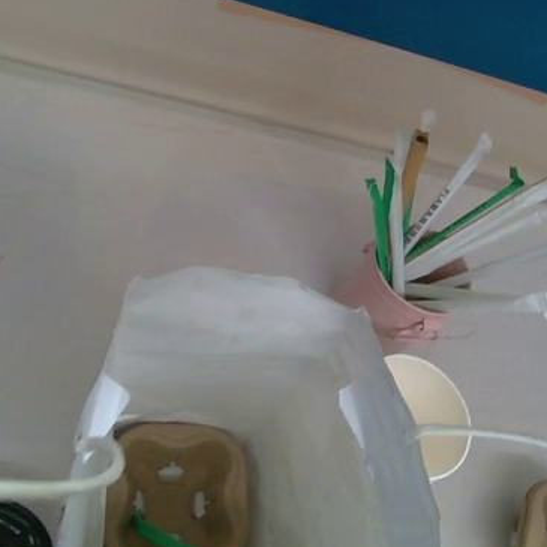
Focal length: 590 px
Question: Is the cardboard carrier to the left of the tool center point of the end effector? Return a boolean.
Answer: true

Question: Is 600mm of forward travel too little to carry the fingertips to the point where they line up with the cardboard carrier? Return a boolean.
Answer: false

